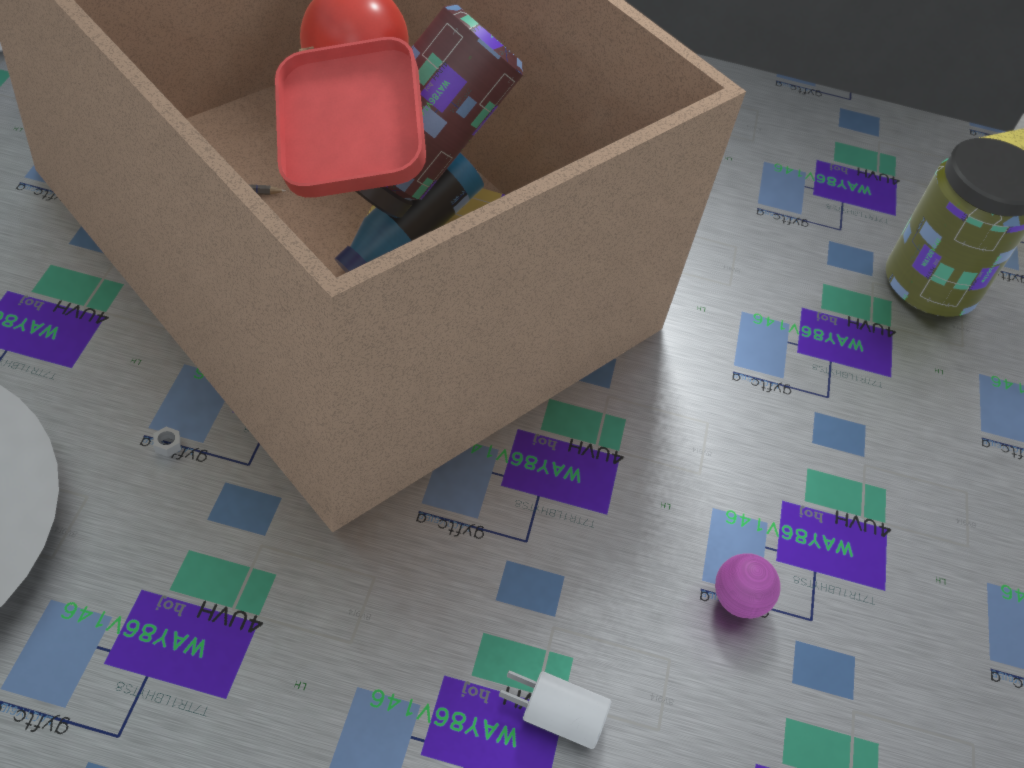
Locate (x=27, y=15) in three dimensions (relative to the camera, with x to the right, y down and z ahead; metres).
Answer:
(-0.303, -0.230, 0.695)

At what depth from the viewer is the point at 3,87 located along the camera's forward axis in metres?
0.92

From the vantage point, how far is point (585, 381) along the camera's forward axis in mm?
802

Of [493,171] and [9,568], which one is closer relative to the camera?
[9,568]

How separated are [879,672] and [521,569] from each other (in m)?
0.23

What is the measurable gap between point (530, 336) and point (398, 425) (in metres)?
0.10

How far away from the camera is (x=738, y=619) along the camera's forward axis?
69.8 centimetres

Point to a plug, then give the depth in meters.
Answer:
(562, 708), 0.621 meters

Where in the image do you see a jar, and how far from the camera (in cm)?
[961, 229], 81.7 cm

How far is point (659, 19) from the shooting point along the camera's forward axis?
4.535 ft

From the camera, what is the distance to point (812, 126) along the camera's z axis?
1.02 m

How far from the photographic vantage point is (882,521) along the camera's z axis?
0.76 meters

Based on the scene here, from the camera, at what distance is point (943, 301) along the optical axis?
2.848ft

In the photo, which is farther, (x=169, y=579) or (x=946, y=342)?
(x=946, y=342)

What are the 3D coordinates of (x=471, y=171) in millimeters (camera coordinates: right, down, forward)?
(-28, -149, 782)

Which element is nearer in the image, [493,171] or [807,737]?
[807,737]

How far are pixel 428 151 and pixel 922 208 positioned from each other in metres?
0.39

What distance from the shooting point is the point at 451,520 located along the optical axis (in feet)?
2.35

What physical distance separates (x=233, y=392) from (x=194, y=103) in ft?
1.02
